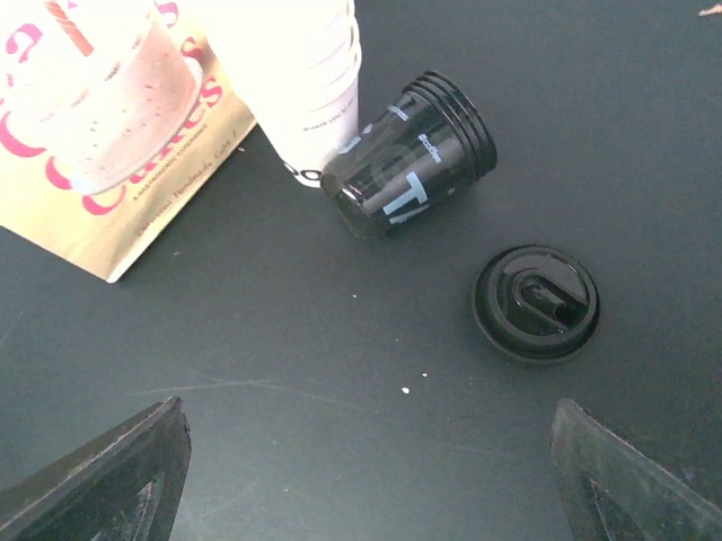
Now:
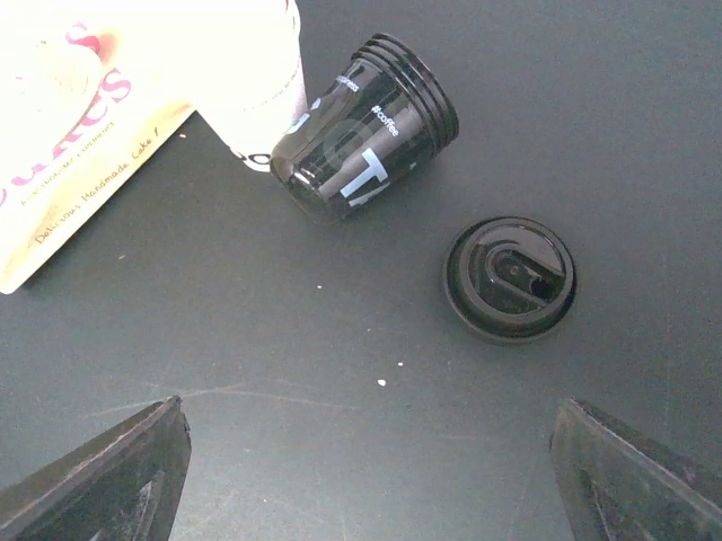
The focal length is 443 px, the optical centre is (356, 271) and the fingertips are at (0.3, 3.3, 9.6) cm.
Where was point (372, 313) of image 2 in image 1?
[402, 325]
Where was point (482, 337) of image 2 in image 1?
[504, 356]
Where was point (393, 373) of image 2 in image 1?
[416, 382]
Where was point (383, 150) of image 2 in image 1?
[425, 174]
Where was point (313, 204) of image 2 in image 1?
[356, 219]
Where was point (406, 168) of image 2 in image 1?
[445, 193]
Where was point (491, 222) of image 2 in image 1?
[521, 249]
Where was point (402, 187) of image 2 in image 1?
[440, 210]
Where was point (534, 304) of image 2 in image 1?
[556, 328]
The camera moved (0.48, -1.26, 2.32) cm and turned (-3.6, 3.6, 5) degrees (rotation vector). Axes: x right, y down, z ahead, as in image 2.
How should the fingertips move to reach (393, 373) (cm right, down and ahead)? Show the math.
Same point in image 1: (416, 382)
Lens distortion: small
With the camera's turn undone = (416, 382) rotated by (3.6, -3.6, -5) degrees = (395, 348)
Parallax in y = 348 - 373 = -25 px
Pixels from centre = 348 - 271 = 77 px
Depth = (focal length * move down - pixels from centre * move ahead) / parallax = (443 * (-1.26) - 77 * 2.32) / (-25) = (-558.18 - 178.64) / (-25) = -736.82 / (-25) = 29.5 cm
Right of the camera = (x - centre x) * depth / focal length = (393 - 356) * 29.5 / 443 = 2.5 cm
Down from the camera = (y - centre y) * depth / focal length = (373 - 271) * 29.5 / 443 = 6.8 cm
From the fingertips = (right, down, depth) - fingertips = (2.5, 6.8, 29.5) - (0.3, 3.3, 9.6) = (2.2, 3.5, 19.9) cm
Between the fingers? no
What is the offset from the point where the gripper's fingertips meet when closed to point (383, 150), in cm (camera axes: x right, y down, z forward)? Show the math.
Same point in image 1: (425, 174)
Lens distortion: small
With the camera's turn undone = (425, 174) rotated by (3.6, -3.6, -5) degrees = (388, 141)
Parallax in y = 141 - 150 = -9 px, too small to triangulate
Depth: about 27.4 cm
Right of the camera = (x - centre x) * depth / focal length = (383 - 356) * 27.4 / 443 = 1.7 cm
Down from the camera = (y - centre y) * depth / focal length = (150 - 271) * 27.4 / 443 = -7.5 cm
From the fingertips = (right, down, depth) - fingertips = (1.7, -7.5, 27.4) - (0.3, 3.3, 9.6) = (1.4, -10.8, 17.8) cm
Between the fingers? no
